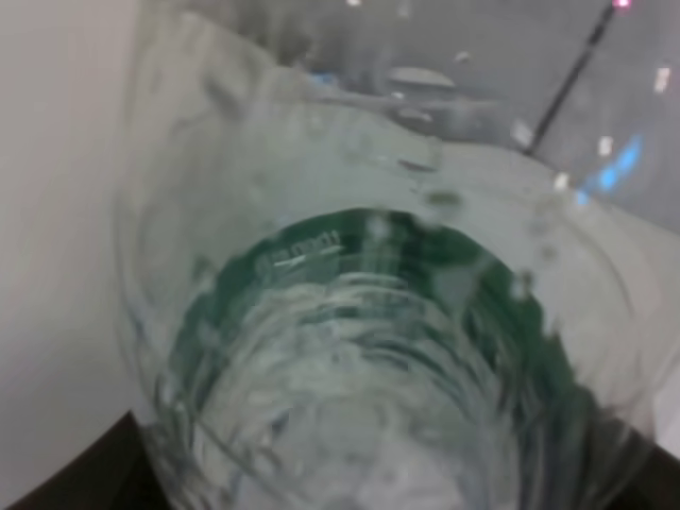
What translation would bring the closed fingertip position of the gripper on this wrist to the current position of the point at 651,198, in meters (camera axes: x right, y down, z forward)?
(0.158, -0.062, 0.214)

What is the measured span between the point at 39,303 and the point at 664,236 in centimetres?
29.5

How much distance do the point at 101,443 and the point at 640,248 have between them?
0.292 metres

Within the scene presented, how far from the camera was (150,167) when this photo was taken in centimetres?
28.3

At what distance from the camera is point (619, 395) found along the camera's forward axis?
0.342ft

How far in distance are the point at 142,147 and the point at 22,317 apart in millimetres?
90

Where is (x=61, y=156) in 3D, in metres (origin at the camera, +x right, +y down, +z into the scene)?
(-0.121, -0.045, 0.282)

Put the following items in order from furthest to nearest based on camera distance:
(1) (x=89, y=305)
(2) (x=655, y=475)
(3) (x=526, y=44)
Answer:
(3) (x=526, y=44), (1) (x=89, y=305), (2) (x=655, y=475)

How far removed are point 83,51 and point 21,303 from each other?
0.138 m

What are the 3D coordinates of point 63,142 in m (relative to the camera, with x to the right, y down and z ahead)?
(-0.121, -0.051, 0.286)

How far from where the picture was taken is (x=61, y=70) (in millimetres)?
307

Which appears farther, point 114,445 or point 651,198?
point 651,198

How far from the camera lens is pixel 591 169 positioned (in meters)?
0.335

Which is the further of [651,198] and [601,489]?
[651,198]

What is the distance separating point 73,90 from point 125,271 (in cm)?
10.2

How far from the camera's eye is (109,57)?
316 mm

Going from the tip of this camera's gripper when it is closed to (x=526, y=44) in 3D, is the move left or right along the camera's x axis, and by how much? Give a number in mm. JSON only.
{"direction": "right", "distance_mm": 92}

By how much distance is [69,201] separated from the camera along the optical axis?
271 mm

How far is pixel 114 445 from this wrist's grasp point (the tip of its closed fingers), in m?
0.044

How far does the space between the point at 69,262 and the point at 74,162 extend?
0.051m

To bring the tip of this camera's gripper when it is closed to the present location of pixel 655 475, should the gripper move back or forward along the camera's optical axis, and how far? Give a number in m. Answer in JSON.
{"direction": "back", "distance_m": 0.024}

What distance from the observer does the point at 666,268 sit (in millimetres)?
321

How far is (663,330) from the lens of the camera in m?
0.302

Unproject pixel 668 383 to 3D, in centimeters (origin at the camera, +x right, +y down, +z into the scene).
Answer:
(14.7, 5.5, 28.7)

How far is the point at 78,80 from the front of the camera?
30.6 centimetres

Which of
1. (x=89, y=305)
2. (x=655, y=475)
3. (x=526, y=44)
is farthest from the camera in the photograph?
(x=526, y=44)

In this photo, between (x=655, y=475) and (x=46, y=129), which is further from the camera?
(x=46, y=129)
